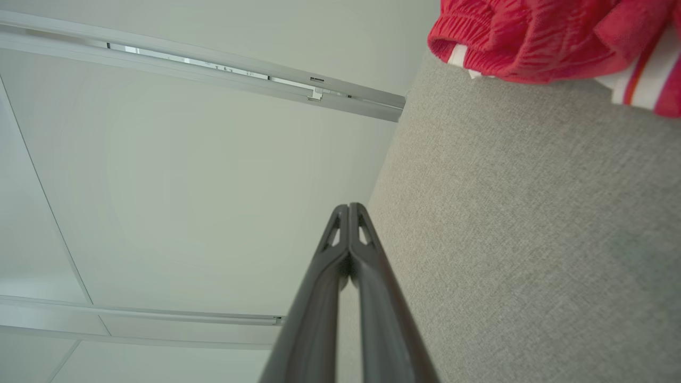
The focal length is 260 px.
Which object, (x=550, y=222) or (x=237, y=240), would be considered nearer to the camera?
(x=550, y=222)

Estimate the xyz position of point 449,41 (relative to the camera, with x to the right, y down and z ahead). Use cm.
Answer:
(7.6, -10.4, 17.8)

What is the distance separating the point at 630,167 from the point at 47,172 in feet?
3.50

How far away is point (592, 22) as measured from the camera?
89 millimetres

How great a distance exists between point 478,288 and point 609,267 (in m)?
0.08

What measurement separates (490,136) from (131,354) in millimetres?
1336

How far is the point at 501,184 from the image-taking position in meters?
0.18

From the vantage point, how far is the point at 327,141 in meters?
0.66

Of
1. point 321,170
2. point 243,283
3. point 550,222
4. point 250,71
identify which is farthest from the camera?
point 243,283

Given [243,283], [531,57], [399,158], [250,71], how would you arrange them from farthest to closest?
1. [243,283]
2. [250,71]
3. [399,158]
4. [531,57]

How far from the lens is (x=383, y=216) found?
373 millimetres

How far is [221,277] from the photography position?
2.969 ft

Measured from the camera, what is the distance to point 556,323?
131mm

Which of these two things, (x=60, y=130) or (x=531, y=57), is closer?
(x=531, y=57)

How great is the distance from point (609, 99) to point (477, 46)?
69 millimetres

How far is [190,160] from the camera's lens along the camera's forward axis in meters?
0.67

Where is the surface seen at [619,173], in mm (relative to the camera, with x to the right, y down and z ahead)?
(127, -9, 113)

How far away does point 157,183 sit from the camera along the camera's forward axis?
700 mm

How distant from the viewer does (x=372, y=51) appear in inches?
21.66

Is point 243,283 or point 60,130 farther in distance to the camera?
point 243,283

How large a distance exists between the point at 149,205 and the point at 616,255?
0.91 meters

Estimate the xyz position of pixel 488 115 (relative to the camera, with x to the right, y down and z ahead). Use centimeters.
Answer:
(11.4, -5.9, 19.8)

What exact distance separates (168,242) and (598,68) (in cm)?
97.4
